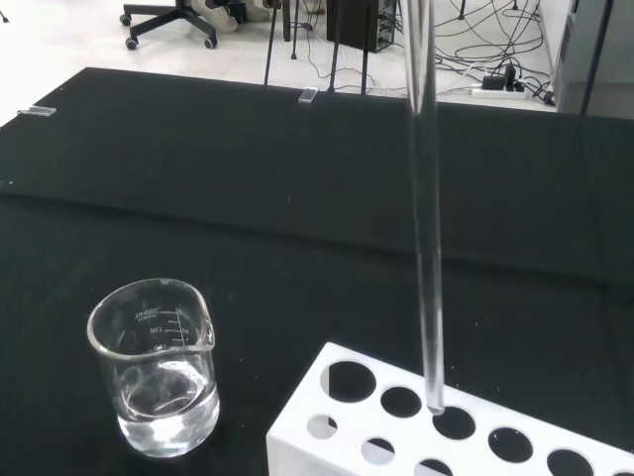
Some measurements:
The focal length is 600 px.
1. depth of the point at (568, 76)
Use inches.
Its depth is about 86.6 inches.
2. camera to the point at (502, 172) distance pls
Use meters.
The depth is 0.678 meters.
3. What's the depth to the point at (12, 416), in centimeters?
Its depth is about 42.0 centimeters.
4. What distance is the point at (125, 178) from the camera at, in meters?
0.665 meters.
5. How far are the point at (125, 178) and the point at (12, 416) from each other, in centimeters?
The distance is about 31.0 centimeters.
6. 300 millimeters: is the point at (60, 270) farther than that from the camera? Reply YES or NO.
YES
